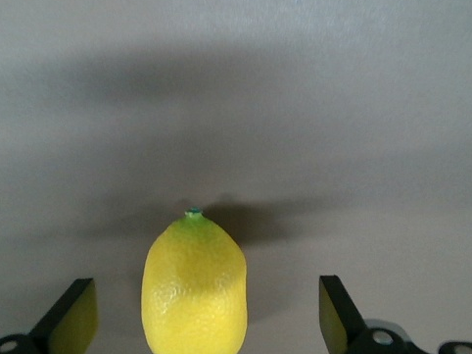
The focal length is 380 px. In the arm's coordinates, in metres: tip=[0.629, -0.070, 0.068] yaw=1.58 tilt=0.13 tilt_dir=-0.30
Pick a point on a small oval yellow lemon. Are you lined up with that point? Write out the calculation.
Small oval yellow lemon: at (194, 294)
Where the gripper would land: (216, 229)
Gap right in the image ≈ -0.010 m
Gap up in the image ≈ -0.020 m
Image right, in the arm's axes = (cos(yaw), sin(yaw)) = (cos(1.58), sin(1.58)) = (-0.009, 1.000)
Image up, in the arm's axes = (-sin(yaw), cos(yaw)) = (-1.000, -0.009)
Move = gap right × image right + gap up × image up = -0.010 × (-0.009, 1.000) + (-0.020) × (-1.000, -0.009) = (0.020, -0.010) m
New position = tip + move = (0.629, -0.070) + (0.020, -0.010) = (0.649, -0.080) m
Distance to move = √(0.020² + (-0.010)²) = 0.022 m
Lined up (within 0.02 m)? 0.022 ≥ 0.02, so no
